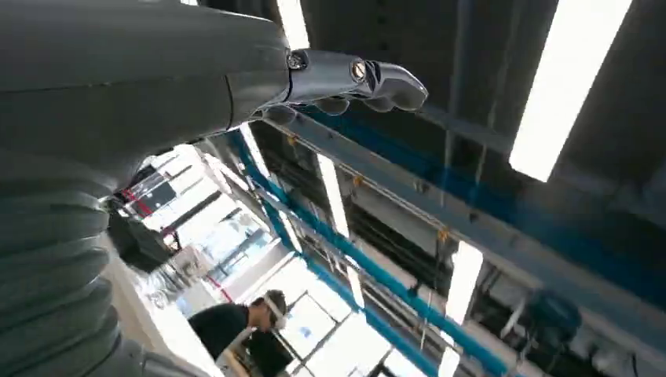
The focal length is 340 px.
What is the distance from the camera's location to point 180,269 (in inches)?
23.68
